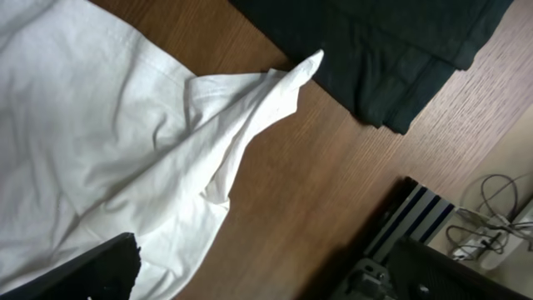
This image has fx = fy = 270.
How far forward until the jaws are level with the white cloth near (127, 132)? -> about 0.199 m
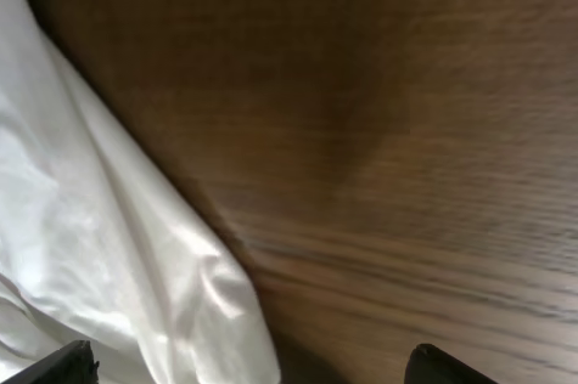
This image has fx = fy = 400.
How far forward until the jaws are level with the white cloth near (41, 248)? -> about 0.118 m
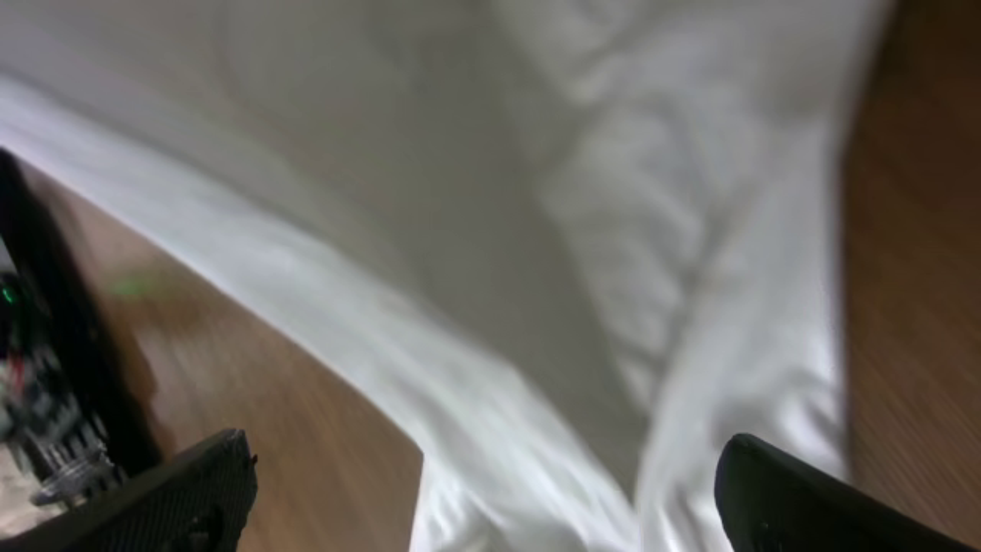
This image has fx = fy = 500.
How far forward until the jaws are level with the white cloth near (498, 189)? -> about 0.152 m
